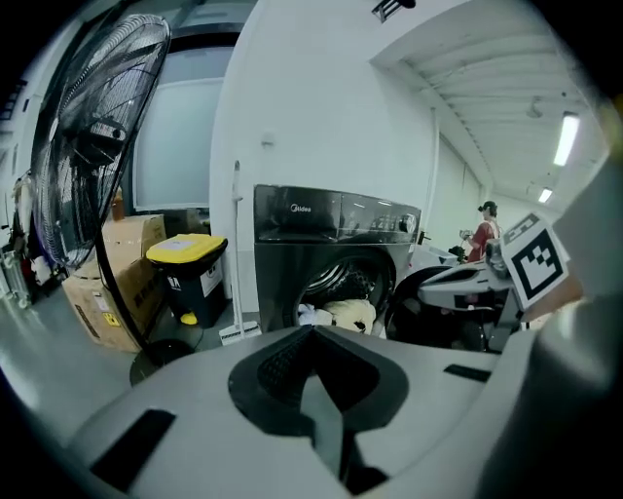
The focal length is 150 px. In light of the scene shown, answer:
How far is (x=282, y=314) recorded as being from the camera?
1.402ft

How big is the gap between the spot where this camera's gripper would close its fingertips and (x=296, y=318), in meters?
0.383

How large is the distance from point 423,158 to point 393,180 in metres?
0.653

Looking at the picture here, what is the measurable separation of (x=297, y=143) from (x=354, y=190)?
0.587m

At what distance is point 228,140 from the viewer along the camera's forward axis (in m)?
0.746

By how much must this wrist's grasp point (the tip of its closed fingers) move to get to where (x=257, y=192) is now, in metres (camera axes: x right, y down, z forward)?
(-0.121, -0.181, 0.186)

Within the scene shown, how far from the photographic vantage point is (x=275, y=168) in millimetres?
911

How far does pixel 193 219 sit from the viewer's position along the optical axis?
133.5 centimetres

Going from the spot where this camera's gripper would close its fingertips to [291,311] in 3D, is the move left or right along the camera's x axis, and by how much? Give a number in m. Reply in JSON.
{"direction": "left", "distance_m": 0.064}

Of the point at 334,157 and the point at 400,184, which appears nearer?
the point at 334,157

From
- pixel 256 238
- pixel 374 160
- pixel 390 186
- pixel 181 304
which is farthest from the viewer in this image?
pixel 390 186

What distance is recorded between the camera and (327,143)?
0.951m

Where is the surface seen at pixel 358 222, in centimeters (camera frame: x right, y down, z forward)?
(13.1, -7.6, 37.9)

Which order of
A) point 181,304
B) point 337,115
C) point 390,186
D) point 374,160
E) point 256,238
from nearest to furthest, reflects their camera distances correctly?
point 256,238, point 181,304, point 337,115, point 374,160, point 390,186

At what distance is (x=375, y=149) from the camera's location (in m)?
1.082

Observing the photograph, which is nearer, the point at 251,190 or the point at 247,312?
the point at 251,190

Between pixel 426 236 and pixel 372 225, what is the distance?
172.9cm

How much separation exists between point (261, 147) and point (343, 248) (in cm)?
90.8

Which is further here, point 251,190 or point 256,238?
point 251,190

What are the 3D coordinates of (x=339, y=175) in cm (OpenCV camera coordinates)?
(23.2, -59.2, 106.9)

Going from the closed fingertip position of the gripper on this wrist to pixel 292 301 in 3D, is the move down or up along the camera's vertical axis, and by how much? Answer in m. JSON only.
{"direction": "down", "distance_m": 0.096}

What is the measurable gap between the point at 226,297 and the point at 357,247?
1094mm

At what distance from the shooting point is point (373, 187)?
120.6 cm

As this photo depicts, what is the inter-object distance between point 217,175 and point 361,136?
3.756 ft

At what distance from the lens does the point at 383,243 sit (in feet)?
1.420

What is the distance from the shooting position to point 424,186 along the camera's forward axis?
1443 mm

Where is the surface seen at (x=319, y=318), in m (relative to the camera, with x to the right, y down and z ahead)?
(0.039, 0.261, 0.543)
